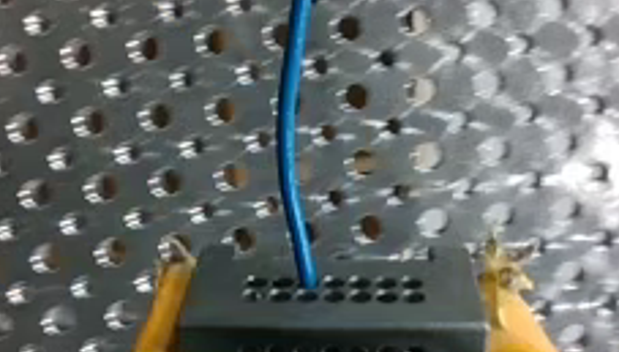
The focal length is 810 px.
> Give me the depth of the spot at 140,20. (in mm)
248
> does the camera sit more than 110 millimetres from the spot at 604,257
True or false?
true
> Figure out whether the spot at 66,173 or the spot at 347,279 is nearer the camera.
spot at 347,279
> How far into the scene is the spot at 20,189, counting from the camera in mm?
254
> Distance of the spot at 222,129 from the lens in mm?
249
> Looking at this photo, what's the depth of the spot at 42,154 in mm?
252
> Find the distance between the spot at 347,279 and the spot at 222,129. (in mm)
138
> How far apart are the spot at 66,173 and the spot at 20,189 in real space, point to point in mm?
15
